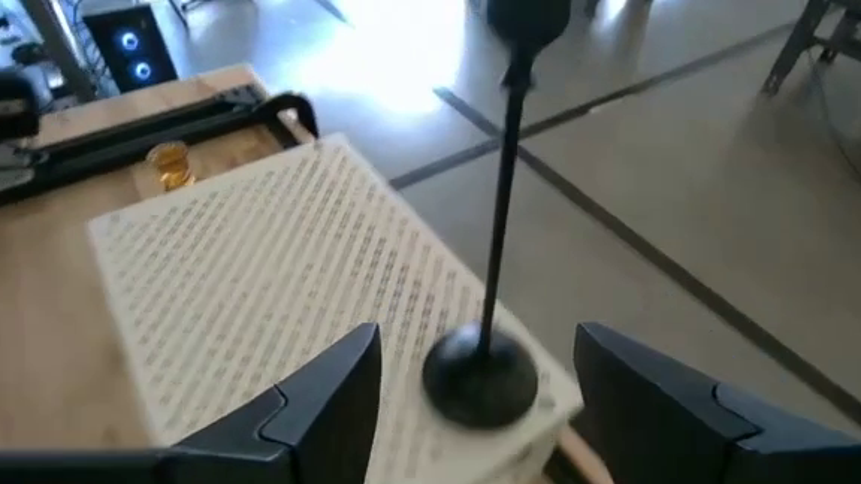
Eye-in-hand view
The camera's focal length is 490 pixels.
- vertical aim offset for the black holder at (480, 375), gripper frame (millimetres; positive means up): -99
